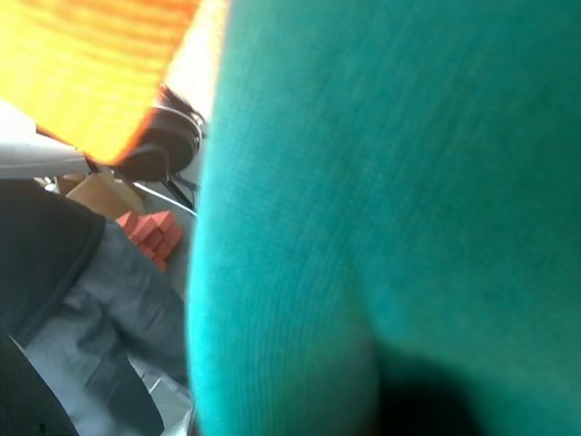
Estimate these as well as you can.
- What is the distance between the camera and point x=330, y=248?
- 5.4cm.
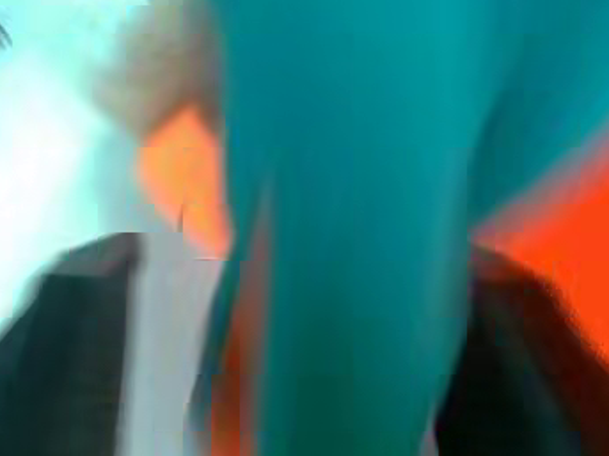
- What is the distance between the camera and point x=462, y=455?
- 7.3cm.
